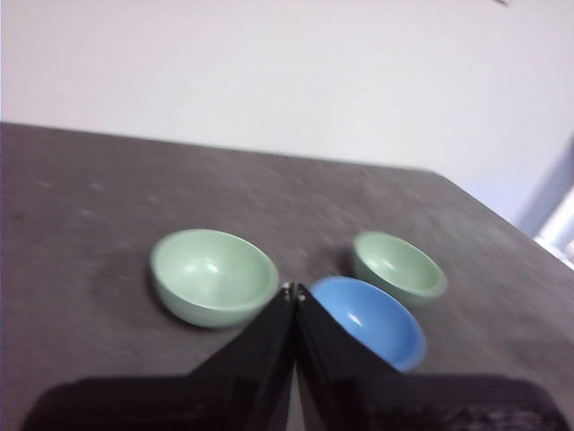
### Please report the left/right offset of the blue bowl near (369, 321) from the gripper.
10 cm to the right

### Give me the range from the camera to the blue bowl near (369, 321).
53 cm

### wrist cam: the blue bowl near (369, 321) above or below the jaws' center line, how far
24 cm down

